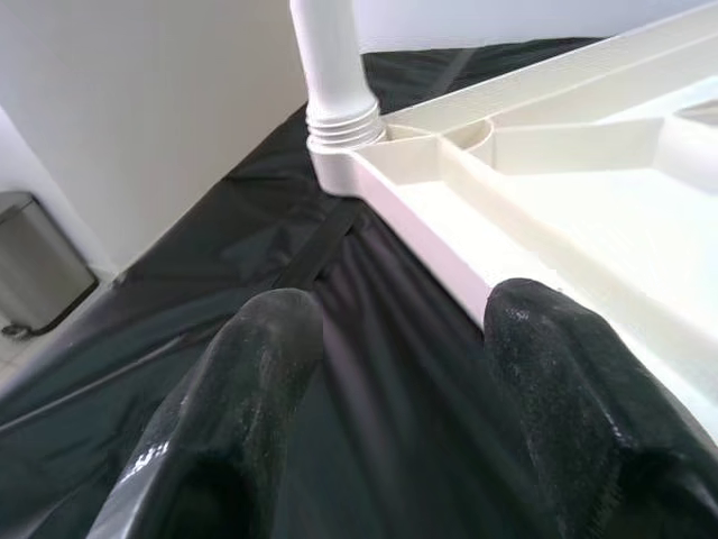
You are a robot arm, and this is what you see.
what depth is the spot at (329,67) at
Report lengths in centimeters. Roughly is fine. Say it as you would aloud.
Twenty-seven centimetres.
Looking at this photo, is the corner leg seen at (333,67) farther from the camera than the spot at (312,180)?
No.
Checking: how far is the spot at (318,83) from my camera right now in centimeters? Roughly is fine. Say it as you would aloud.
Twenty-seven centimetres.
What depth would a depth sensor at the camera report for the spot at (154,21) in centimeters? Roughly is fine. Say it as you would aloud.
Eighty-three centimetres.
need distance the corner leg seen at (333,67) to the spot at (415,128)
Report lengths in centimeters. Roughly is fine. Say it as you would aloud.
Seven centimetres.
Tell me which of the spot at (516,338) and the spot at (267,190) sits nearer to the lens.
The spot at (516,338).
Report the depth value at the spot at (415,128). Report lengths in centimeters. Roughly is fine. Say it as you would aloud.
Thirty centimetres.
